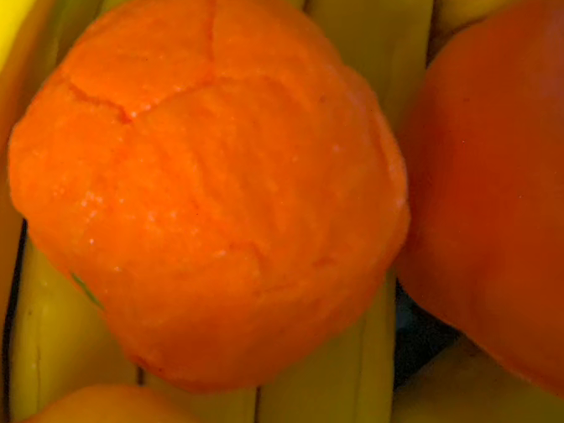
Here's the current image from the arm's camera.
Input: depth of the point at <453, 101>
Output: 12 centimetres.
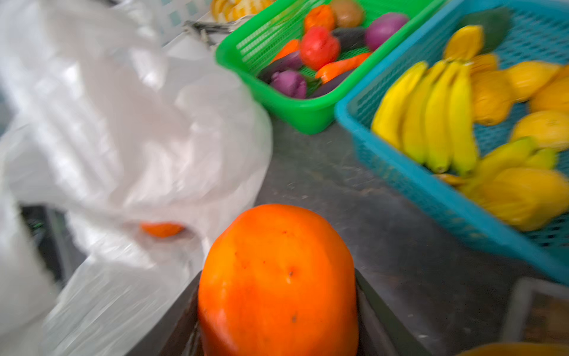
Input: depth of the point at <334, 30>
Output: 41 centimetres.
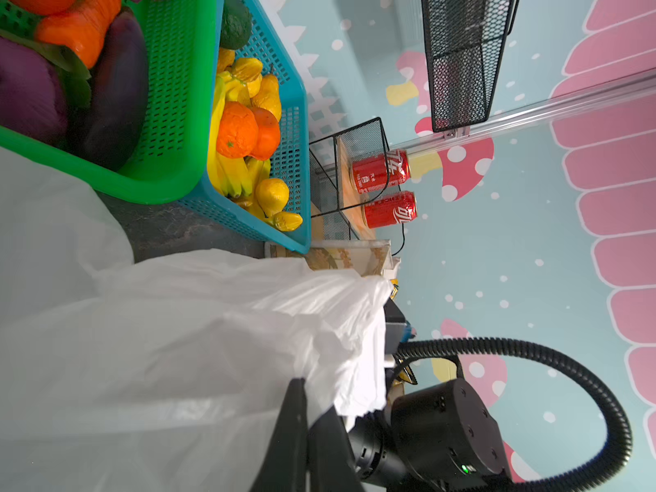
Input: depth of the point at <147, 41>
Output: 30 centimetres.
